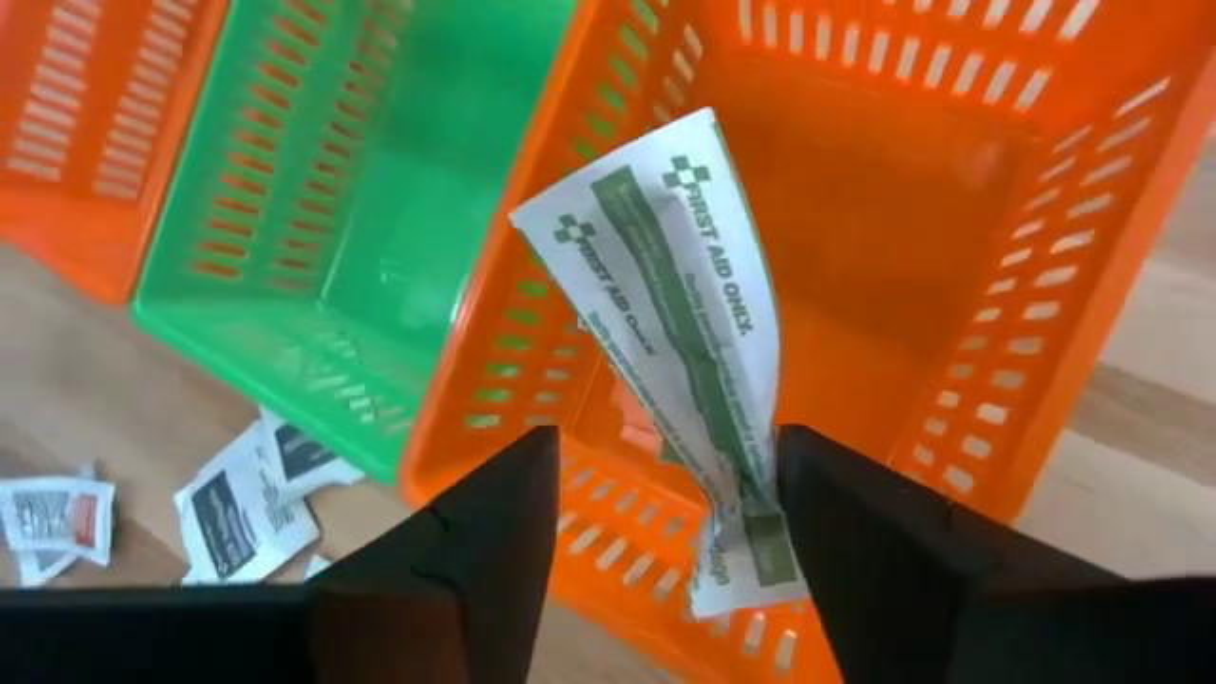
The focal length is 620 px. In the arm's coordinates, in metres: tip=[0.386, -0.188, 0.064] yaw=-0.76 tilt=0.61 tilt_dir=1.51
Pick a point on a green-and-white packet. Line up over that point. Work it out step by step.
Green-and-white packet: at (675, 285)
Going straight down, the gripper lands at: (678, 449)
Error right in the image ≈ 0.006 m
Error up in the image ≈ 0.026 m
Image right, in the arm's axes = (cos(yaw), sin(yaw)) = (cos(-0.76), sin(-0.76)) = (0.725, -0.689)
Image up, in the arm's axes = (-sin(yaw), cos(yaw)) = (0.689, 0.725)
Move = error right × image right + error up × image up = 0.006 × (0.725, -0.689) + 0.026 × (0.689, 0.725) = (0.022, 0.015) m
Goal = tip + move = (0.386, -0.188) + (0.022, 0.015) = (0.408, -0.173) m
Distance to move = √(0.022² + 0.015²) = 0.027 m
Already lined up (within 0.02 m)? 0.027 ≥ 0.02, so no
